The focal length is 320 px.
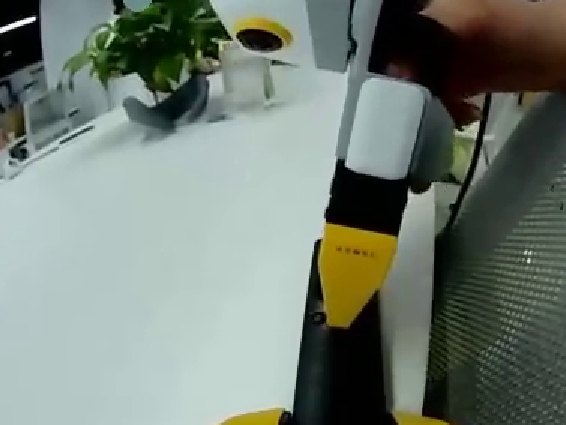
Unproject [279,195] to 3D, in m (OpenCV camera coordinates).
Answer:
(-0.003, -0.015, 0.292)

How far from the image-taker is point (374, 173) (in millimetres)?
92

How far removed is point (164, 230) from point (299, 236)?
0.122m

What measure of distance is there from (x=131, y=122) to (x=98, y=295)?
0.651 metres

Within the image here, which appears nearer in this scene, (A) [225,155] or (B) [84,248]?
(B) [84,248]

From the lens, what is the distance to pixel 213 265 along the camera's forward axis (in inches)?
8.66

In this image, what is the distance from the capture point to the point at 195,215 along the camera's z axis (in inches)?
11.07

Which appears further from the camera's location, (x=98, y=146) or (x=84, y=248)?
(x=98, y=146)

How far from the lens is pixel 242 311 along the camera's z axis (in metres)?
0.180

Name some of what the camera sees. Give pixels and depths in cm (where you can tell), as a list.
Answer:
- white tabletop [71, 319]
- potted plant [153, 41]: 52.0 cm

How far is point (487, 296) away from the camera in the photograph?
0.130m

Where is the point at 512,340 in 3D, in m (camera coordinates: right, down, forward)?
(0.096, 0.053, 0.101)

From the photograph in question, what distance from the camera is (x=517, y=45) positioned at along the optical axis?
96 millimetres

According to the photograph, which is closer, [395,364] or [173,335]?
[395,364]

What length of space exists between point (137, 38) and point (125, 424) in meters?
0.632

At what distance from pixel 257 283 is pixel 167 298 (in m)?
0.063

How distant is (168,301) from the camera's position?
0.637ft

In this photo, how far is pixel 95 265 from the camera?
0.239 metres
